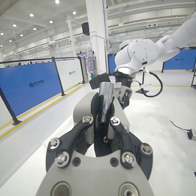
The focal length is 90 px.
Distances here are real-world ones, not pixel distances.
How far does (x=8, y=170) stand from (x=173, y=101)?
293.5 centimetres

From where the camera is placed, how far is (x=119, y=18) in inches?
208.79

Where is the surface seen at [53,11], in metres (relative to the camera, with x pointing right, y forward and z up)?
(-2.325, 4.326, 4.525)

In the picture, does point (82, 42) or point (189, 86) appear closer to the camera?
point (189, 86)

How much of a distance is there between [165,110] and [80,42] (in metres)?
5.846

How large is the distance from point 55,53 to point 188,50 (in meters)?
7.215

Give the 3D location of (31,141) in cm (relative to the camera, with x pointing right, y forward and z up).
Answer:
(-98.3, 123.9, -63.5)

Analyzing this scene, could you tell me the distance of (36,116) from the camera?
1895mm

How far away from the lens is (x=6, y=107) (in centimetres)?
160.7

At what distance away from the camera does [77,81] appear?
3767mm

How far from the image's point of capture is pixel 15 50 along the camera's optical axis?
16.406ft

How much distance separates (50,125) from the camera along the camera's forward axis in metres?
1.546

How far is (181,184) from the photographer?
0.212m

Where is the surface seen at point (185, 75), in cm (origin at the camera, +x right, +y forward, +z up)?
(348.4, 338.1, 87.9)

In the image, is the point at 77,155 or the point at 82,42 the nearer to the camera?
the point at 77,155

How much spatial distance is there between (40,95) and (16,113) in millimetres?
656

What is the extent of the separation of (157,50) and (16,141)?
75.89 inches

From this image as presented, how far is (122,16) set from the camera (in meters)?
5.195

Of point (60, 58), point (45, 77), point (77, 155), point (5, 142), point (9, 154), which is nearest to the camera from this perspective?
point (77, 155)

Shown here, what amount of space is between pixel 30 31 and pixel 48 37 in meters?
1.010

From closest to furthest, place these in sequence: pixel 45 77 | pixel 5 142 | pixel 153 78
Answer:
pixel 5 142
pixel 45 77
pixel 153 78

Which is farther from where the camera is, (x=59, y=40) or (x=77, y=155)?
(x=59, y=40)

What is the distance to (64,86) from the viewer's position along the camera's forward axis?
3.054 meters
